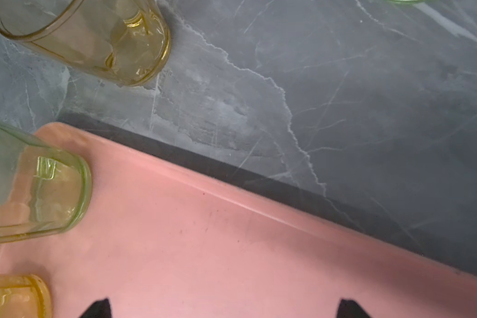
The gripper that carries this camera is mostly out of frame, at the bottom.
Measured along the approach axis, the fingertips are short of the salmon-pink tray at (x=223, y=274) by 7 centimetres.
